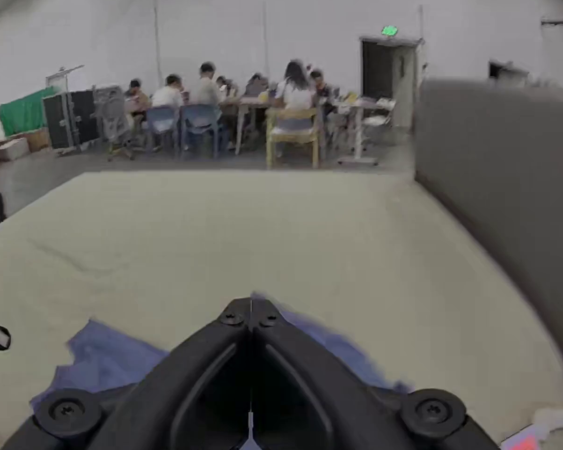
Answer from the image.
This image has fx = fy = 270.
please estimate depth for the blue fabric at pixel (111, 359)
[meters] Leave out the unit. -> 0.40
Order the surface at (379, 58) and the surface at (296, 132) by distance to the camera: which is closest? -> surface at (296, 132)
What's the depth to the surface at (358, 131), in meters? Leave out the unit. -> 2.87
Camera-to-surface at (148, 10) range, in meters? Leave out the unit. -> 4.23
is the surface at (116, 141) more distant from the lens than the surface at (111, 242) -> Yes.
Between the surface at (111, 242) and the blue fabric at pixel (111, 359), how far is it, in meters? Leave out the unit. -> 0.46
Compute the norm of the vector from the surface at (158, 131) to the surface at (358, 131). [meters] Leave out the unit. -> 2.55
